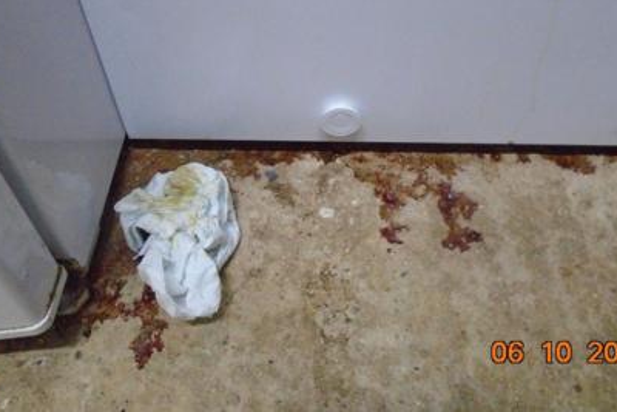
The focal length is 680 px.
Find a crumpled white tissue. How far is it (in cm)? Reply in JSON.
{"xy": [182, 236], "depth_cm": 80.8}
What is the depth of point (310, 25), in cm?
77.7
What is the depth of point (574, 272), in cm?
85.8
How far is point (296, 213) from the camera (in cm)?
90.5
